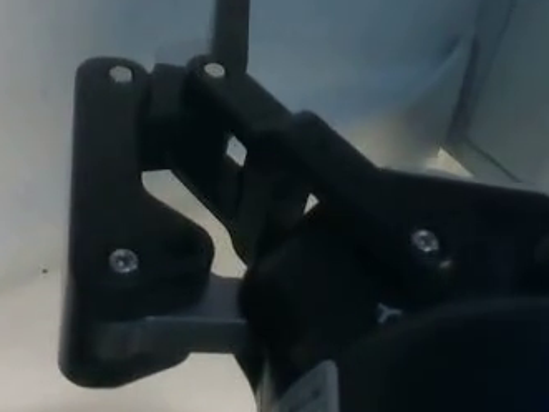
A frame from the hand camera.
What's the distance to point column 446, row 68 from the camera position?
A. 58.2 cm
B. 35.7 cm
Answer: A.
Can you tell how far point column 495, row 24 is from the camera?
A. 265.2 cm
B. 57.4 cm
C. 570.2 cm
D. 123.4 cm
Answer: B.
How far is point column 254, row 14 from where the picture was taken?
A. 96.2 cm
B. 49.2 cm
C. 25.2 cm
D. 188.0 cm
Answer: B.
